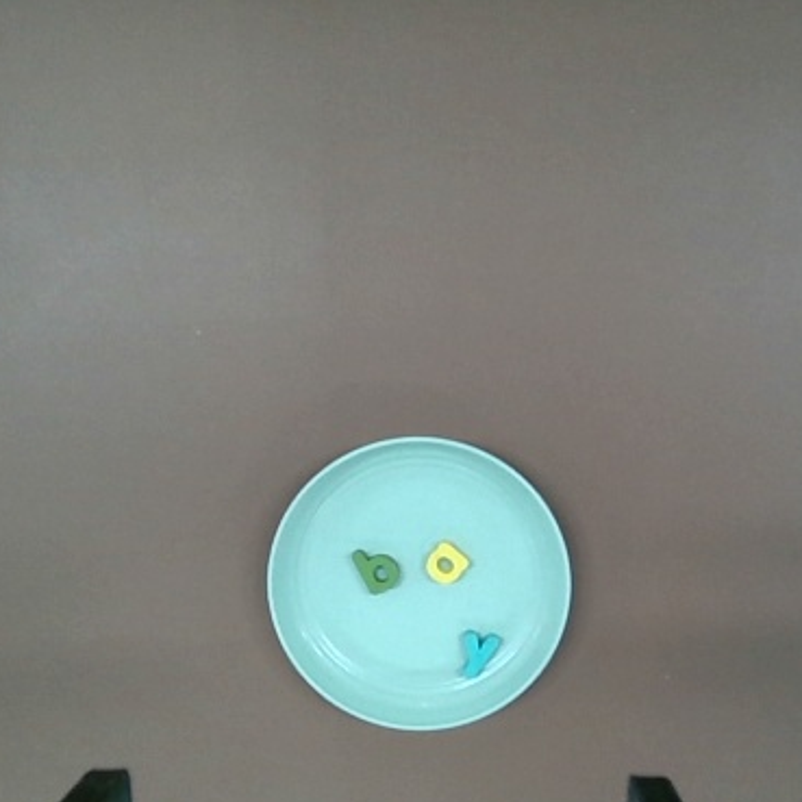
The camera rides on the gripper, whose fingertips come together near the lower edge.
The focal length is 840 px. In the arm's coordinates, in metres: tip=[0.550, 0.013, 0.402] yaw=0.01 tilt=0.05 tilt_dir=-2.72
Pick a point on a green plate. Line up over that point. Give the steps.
Green plate: pixel (374, 653)
Going straight down, the gripper lands at: (448, 495)
Offset right in the image ~ -0.052 m
Offset up in the image ~ -0.109 m
Image right, in the arm's axes = (cos(yaw), sin(yaw)) = (cos(0.01), sin(0.01)) = (1.000, 0.010)
Image up, in the arm's axes = (-sin(yaw), cos(yaw)) = (-0.010, 1.000)
Move = offset right * image right + offset up * image up = -0.052 * (1.000, 0.010) + (-0.109) * (-0.010, 1.000) = (-0.051, -0.110) m
Goal = tip + move = (0.550, 0.013) + (-0.051, -0.110) = (0.499, -0.097) m
Length of the move = sqrt((-0.051)**2 + (-0.110)**2) = 0.121 m
Lined up before the move (within 0.02 m)? 0.121 >= 0.02, so no
